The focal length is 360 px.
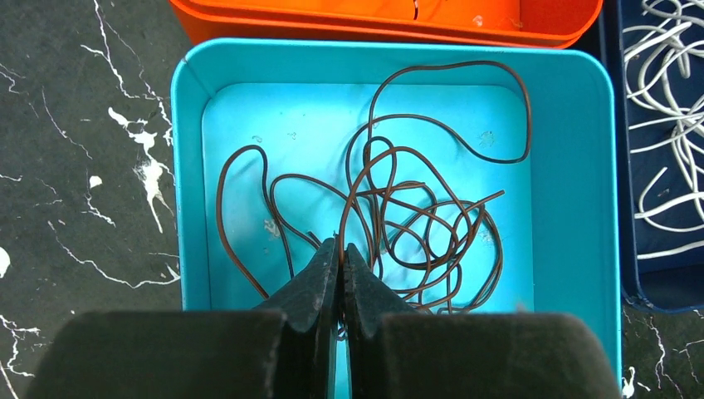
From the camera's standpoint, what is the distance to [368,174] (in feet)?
0.625

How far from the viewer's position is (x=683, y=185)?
229 mm

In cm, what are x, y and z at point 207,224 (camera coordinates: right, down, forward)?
(-6.9, 1.0, 17.9)

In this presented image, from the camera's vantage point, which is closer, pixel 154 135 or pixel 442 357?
pixel 442 357

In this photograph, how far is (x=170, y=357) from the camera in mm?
31

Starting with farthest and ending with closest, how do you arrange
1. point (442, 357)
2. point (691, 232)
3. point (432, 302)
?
point (691, 232), point (432, 302), point (442, 357)

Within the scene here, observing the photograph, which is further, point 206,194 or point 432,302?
point 432,302

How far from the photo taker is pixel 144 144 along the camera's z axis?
0.175 meters

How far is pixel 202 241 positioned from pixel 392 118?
11.5 cm

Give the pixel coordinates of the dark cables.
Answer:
[390,216]

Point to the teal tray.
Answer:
[187, 166]

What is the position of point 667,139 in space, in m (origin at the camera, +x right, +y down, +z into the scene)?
(0.203, -0.040, 0.223)

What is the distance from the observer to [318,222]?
18.9 centimetres

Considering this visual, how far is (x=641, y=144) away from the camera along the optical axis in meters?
0.222

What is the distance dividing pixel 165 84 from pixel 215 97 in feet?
0.083

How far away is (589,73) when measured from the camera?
0.158 m

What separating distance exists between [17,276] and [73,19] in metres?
0.124

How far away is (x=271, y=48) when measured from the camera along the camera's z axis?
0.133m

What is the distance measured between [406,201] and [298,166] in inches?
2.42
